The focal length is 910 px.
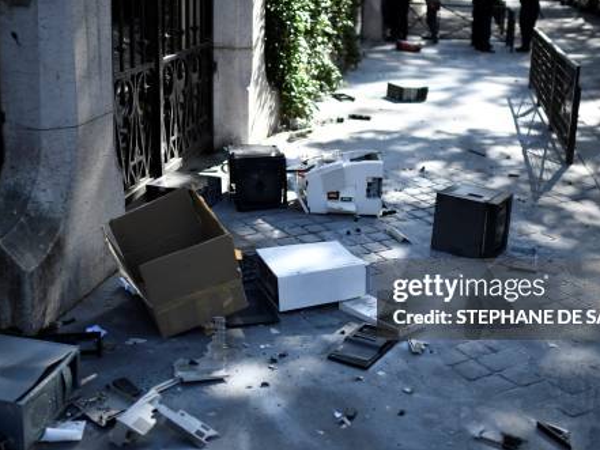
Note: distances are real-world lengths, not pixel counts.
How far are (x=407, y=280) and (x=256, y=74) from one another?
15.5 feet

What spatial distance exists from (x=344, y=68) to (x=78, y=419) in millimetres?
12894

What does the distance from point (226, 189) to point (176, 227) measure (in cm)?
277

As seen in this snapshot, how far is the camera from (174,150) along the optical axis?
960cm

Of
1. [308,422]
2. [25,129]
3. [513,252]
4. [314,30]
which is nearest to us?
[308,422]

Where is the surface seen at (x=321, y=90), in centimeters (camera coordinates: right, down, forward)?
(34, -210, 1408)

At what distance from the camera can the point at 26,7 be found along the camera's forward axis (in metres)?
5.78

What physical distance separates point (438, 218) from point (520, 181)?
104 inches

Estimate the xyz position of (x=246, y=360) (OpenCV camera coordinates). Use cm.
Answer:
(-33, 85, 569)

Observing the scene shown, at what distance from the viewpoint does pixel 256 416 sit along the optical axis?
198 inches

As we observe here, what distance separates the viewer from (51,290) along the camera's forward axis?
605 centimetres

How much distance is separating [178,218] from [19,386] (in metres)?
2.16

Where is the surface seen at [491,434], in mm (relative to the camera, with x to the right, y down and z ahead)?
(1038, 1133, 4920)

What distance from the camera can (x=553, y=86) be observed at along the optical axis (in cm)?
1204

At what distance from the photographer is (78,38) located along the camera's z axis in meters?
6.05

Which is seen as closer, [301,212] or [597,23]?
[301,212]

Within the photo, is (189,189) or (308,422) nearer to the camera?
(308,422)

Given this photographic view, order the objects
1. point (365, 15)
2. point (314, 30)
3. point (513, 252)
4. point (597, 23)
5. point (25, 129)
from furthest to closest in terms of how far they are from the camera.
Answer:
point (597, 23) > point (365, 15) > point (314, 30) > point (513, 252) > point (25, 129)

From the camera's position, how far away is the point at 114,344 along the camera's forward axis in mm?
5856

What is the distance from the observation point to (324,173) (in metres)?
8.38

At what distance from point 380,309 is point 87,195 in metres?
2.23

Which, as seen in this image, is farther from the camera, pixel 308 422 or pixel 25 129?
pixel 25 129

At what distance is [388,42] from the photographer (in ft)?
74.0
